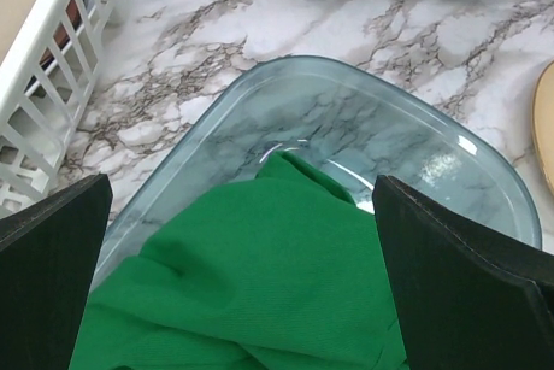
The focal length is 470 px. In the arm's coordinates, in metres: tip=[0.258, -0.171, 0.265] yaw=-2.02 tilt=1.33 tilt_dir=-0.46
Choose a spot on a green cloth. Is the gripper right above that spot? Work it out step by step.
Green cloth: at (247, 303)
Where the gripper would land: (242, 266)
Gap right in the picture ≈ 0.003 m
Gap up in the picture ≈ -0.021 m
Picture right, in the arm's axes = (cos(yaw), sin(yaw)) = (cos(-2.02), sin(-2.02)) = (-0.434, -0.901)
Picture up, in the arm's axes = (-sin(yaw), cos(yaw)) = (0.901, -0.434)
Move = gap right × picture right + gap up × picture up = 0.003 × (-0.434, -0.901) + (-0.021) × (0.901, -0.434) = (-0.020, 0.006) m
Goal = tip + move = (0.258, -0.171) + (-0.020, 0.006) = (0.238, -0.165) m
Distance to move = √((-0.020)² + 0.006²) = 0.021 m
Lined up (within 0.02 m)? 0.021 ≥ 0.02, so no
